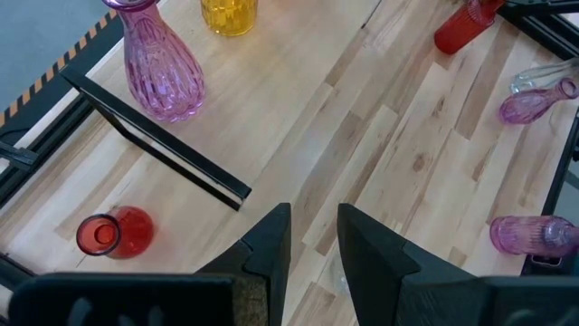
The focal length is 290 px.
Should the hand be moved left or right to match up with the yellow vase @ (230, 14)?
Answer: left
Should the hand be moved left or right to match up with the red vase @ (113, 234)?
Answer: left
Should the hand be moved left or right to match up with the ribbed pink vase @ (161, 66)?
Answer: left
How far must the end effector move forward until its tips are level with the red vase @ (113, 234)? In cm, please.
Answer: 17.4 cm
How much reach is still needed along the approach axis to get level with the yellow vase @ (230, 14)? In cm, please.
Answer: 24.1 cm
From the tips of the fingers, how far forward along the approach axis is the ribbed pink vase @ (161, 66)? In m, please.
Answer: 0.151 m
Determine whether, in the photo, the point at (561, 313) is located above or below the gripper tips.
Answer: below
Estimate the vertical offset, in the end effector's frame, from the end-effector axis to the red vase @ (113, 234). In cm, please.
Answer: down by 12.2 cm
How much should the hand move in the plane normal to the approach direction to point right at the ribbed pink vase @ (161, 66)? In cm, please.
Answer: left by 11.5 cm, then up by 5.0 cm
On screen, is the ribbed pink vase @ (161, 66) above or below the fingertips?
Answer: above
